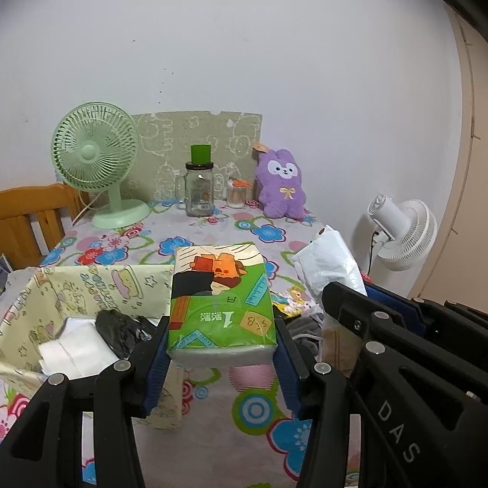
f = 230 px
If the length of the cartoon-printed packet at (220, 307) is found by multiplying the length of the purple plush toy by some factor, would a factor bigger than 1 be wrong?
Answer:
yes
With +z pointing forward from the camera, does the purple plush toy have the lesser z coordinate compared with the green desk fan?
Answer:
no
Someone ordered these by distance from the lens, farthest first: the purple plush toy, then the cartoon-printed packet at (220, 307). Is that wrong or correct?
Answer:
correct
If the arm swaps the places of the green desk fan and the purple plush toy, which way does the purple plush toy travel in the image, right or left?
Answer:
left
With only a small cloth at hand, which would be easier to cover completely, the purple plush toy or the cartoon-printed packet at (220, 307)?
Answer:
the cartoon-printed packet
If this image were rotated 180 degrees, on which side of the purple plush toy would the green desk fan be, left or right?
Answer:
right
